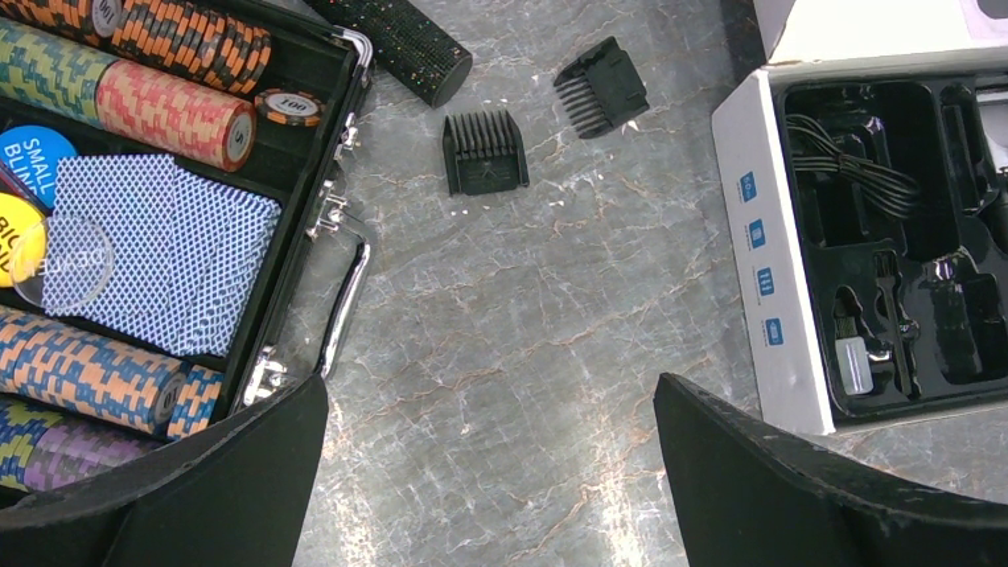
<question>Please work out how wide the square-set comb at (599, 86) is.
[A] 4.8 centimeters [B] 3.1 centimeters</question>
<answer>[A]</answer>
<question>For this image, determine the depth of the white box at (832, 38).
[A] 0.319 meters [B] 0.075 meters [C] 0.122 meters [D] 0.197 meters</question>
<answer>[A]</answer>
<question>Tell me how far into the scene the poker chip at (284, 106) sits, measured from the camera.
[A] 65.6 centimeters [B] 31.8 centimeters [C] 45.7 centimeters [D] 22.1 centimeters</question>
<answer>[B]</answer>
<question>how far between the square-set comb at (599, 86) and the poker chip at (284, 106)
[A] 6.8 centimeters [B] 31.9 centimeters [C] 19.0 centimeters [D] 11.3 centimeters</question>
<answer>[C]</answer>
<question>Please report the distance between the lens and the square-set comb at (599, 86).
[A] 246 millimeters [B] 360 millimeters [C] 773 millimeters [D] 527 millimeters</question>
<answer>[B]</answer>
